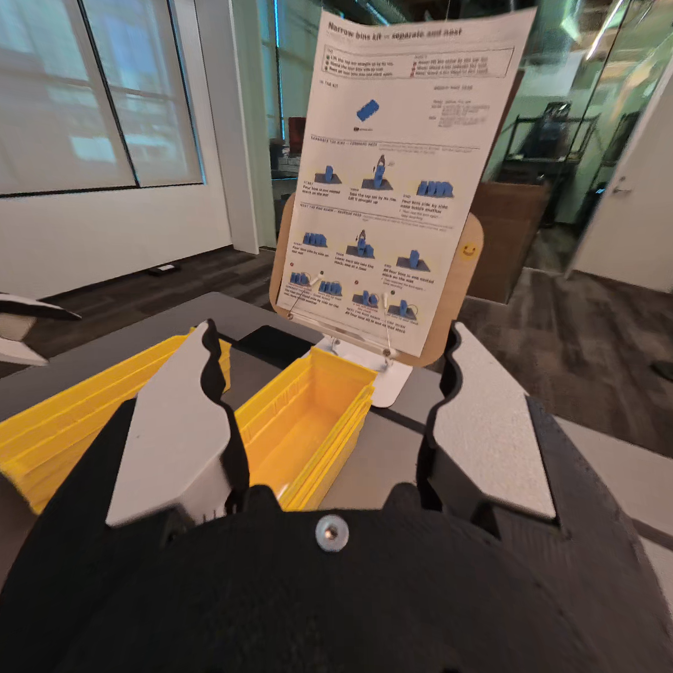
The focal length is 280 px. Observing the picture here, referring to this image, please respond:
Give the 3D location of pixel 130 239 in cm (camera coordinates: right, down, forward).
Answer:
(-190.7, -89.7, 261.6)

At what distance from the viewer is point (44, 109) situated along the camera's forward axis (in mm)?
1986

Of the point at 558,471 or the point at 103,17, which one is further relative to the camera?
the point at 103,17

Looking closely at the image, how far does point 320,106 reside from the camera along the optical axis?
1.454ft

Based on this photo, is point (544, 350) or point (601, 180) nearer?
point (544, 350)

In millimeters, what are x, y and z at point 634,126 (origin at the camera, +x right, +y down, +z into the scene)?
(2721, -1925, 2584)

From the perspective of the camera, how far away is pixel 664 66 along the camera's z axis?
236.2 centimetres

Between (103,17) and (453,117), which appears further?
(103,17)

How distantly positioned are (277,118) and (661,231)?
4.542 metres

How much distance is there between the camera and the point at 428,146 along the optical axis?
1.281ft

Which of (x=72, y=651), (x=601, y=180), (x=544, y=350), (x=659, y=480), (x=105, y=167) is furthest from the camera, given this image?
(x=601, y=180)

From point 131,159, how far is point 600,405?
3.924 meters

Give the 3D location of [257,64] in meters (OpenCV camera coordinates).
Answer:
(-0.777, -2.683, 2.782)

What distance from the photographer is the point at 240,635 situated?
0.130 ft

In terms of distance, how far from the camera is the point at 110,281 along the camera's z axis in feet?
8.563

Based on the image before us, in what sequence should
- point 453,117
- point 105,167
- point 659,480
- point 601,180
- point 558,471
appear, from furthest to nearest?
point 601,180 → point 105,167 → point 659,480 → point 453,117 → point 558,471

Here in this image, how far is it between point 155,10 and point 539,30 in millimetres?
4979

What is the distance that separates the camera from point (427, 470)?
0.245ft

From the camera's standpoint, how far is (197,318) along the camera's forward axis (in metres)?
0.762

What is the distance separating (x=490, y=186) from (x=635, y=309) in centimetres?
185.4

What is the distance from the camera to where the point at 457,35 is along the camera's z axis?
364 mm

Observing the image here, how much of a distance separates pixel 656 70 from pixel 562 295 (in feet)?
6.457

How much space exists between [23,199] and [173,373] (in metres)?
3.009
